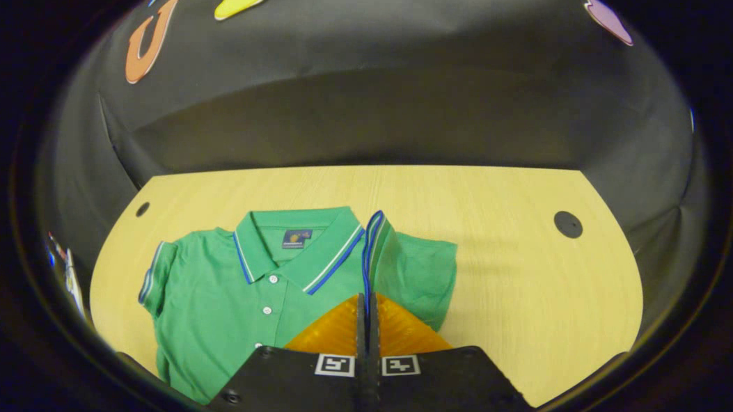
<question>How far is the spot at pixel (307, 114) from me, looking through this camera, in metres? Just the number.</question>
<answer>0.289</answer>
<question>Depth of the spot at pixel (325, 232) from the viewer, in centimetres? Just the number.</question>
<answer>25.4</answer>
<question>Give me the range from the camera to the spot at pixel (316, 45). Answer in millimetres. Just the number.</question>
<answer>206</answer>
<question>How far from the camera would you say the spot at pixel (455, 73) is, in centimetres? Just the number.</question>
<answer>21.5</answer>
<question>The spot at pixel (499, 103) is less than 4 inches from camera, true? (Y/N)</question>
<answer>N</answer>
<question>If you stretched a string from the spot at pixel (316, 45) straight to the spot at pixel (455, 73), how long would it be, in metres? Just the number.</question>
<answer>0.169</answer>
